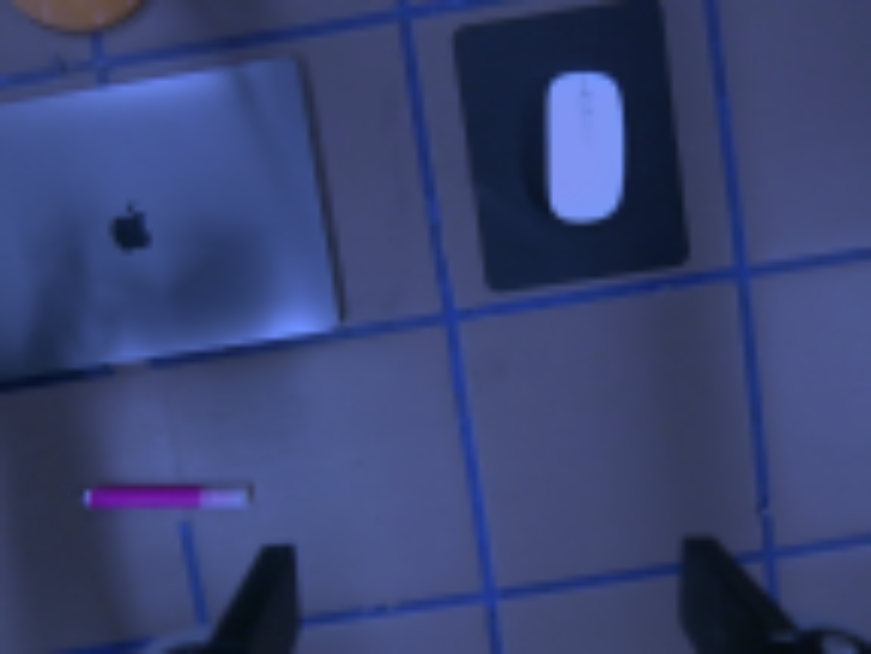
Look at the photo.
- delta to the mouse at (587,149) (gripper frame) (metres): right by 0.10; up by 0.16; forward by 0.33
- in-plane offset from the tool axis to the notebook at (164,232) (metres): left by 0.23; up by 0.10
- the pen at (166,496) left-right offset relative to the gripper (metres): left by 0.24
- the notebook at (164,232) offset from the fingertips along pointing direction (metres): 0.34
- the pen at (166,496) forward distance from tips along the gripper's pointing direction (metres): 0.34
